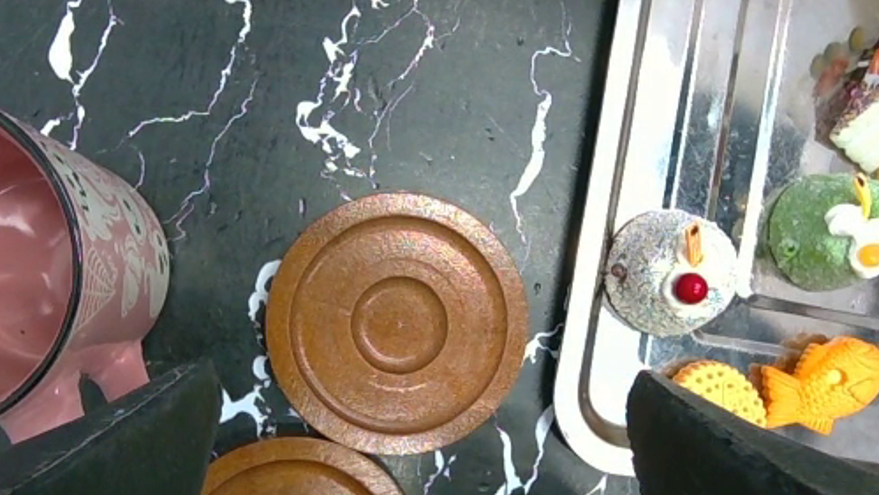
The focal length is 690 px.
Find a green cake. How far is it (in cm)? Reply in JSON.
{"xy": [837, 226], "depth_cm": 29.2}
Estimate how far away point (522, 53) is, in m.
0.30
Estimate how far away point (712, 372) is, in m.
0.31
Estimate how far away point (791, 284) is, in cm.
32.8
